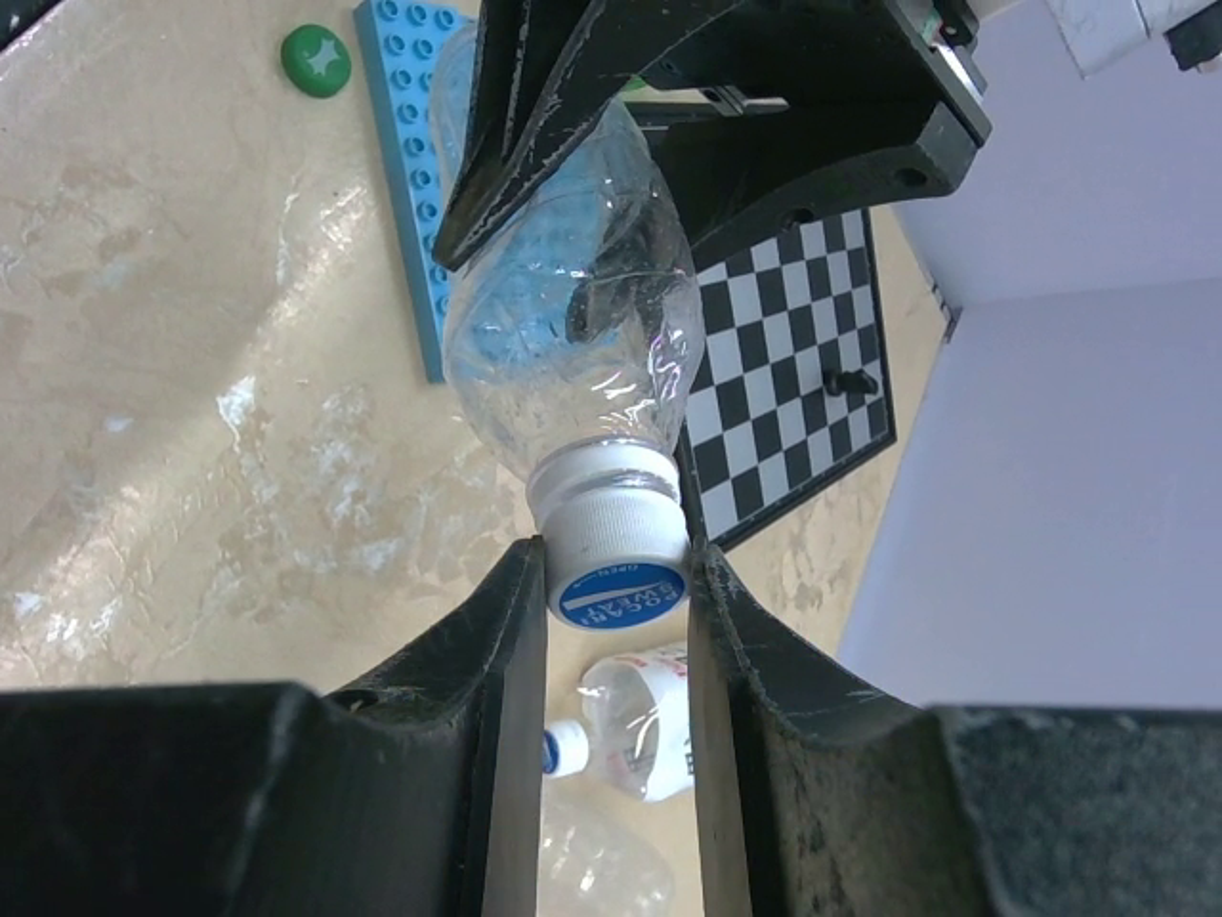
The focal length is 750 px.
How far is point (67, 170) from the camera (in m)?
0.29
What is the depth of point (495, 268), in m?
0.18
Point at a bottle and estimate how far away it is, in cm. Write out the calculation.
Location: (575, 323)
Edge pixels: (474, 425), (703, 330)
Size in pixels = √((703 − 474)² + (425 − 330)²) = 248 px
True size ≈ 5.9 cm
Depth = focal length × true size ÷ size in pixels = 750 × 5.9 ÷ 248 = 17.8 cm
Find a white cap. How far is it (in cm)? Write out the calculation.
Location: (613, 530)
Edge pixels: (596, 443), (626, 624)
Size in pixels = √((626 − 596)² + (624 − 443)²) = 183 px
True size ≈ 3.7 cm
Depth = focal length × true size ÷ size in pixels = 750 × 3.7 ÷ 183 = 15.2 cm
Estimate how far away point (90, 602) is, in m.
0.30
